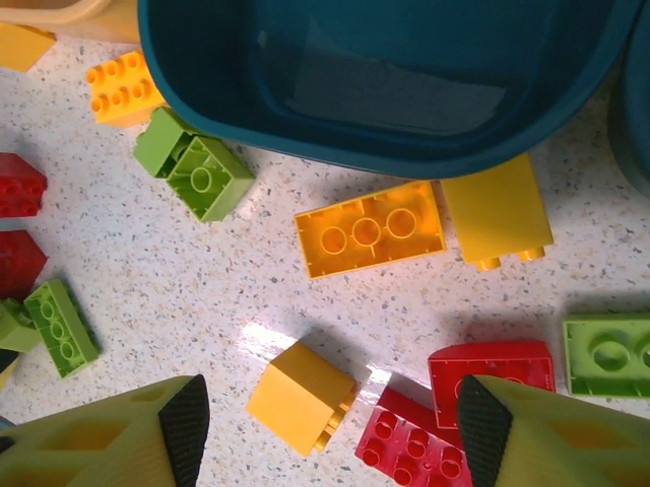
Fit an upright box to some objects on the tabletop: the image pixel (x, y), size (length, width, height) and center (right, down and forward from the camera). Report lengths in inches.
yellow toy block: [300, 396]; [1.6, 1.3, 1.2]; [-0.4, 3.0, 7.9] in

